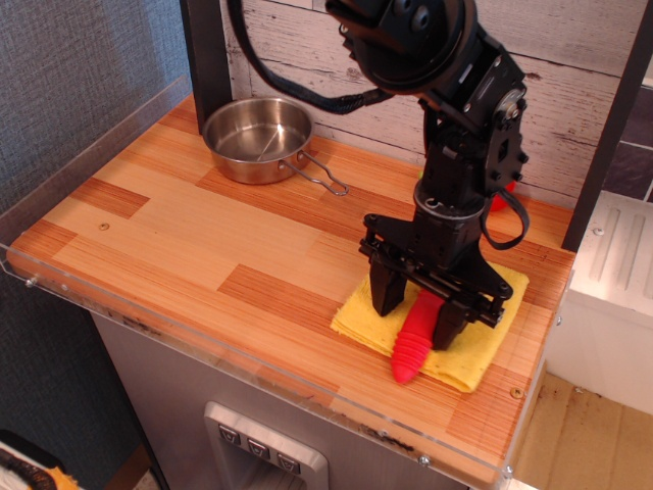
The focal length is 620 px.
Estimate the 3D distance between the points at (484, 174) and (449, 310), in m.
0.097
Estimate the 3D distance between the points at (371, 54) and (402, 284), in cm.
21.5
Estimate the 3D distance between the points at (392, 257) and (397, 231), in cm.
1.9
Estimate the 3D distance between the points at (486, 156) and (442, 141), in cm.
2.9
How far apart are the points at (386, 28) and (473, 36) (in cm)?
4.3
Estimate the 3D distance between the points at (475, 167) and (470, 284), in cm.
7.6
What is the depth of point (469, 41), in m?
0.230
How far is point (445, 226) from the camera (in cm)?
34.8
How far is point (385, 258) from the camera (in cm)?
39.4
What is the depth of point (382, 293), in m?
0.409
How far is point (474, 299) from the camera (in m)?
0.370
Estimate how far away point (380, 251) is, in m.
0.398
